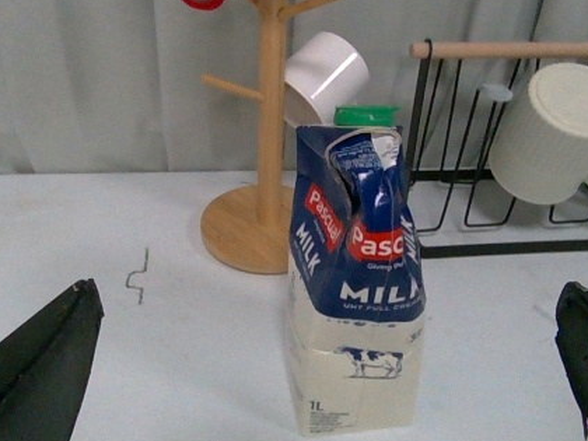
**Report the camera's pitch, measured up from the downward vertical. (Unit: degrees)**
53

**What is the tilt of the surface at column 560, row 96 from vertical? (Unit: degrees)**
66

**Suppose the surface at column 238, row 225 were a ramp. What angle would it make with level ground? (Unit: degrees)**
1

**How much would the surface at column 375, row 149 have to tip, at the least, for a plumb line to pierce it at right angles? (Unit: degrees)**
19

